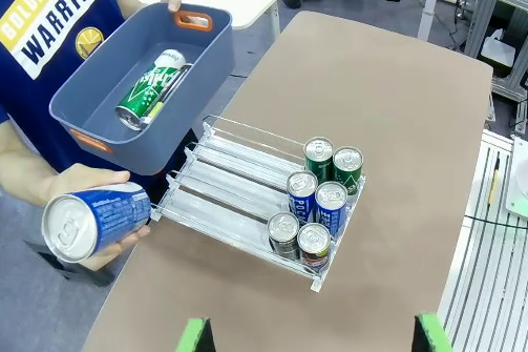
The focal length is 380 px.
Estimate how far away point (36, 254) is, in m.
1.630
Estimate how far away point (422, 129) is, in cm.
83.6
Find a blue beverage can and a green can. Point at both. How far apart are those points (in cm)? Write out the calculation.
Blue beverage can: pixel (302, 183), depth ≈ 61.3 cm
Green can: pixel (349, 160), depth ≈ 63.1 cm
Offset across the image ≈ 8.7 cm
Depth offset = 63.1 - 61.3 = 1.8 cm
Distance = sqrt(offset across the image^2 + depth offset^2) = sqrt(8.7^2 + 1.8^2) = 8.9 cm
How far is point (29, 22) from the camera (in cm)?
42.5
